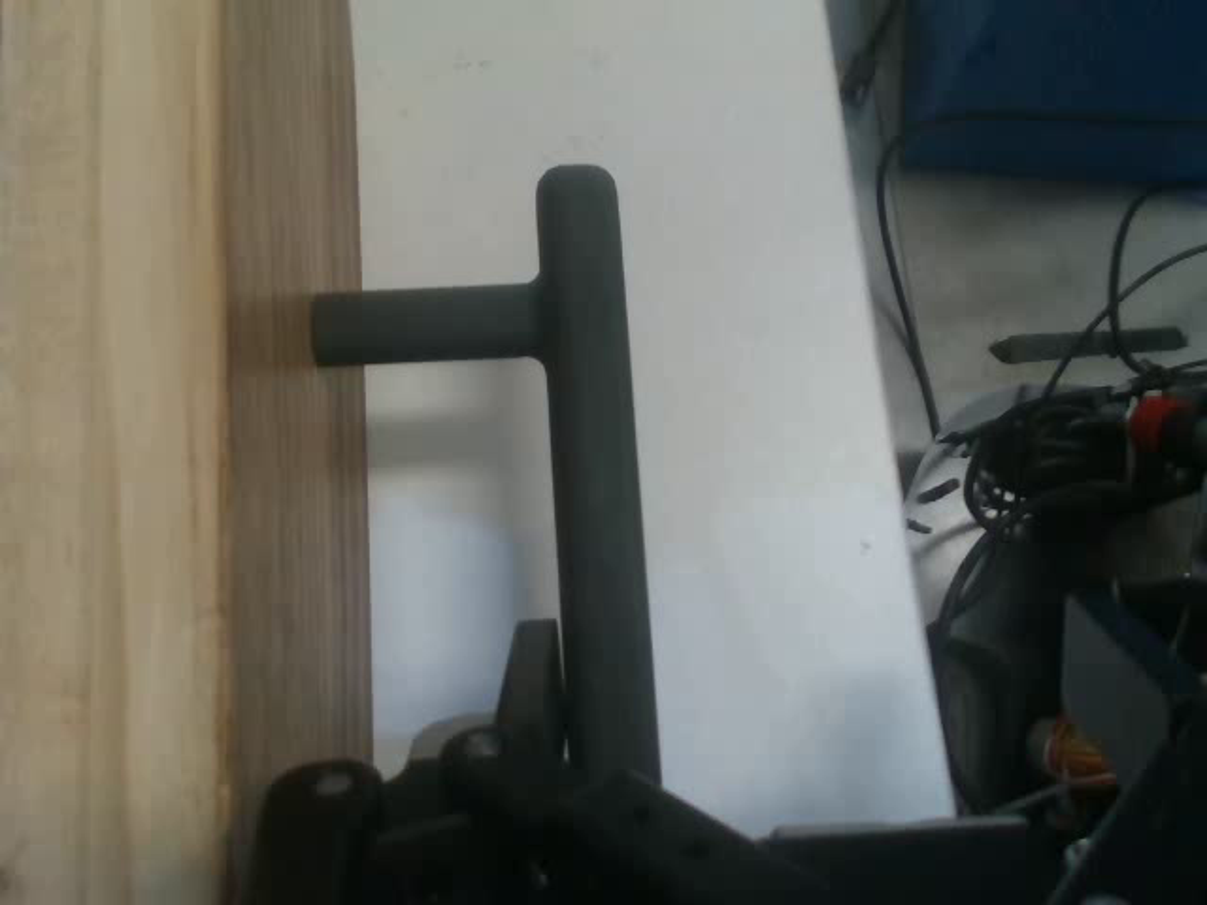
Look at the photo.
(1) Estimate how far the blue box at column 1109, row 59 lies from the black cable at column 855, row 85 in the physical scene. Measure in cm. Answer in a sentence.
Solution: They're about 20.3 cm apart.
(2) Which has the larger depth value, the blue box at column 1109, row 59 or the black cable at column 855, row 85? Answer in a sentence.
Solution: The black cable, it's more distant.
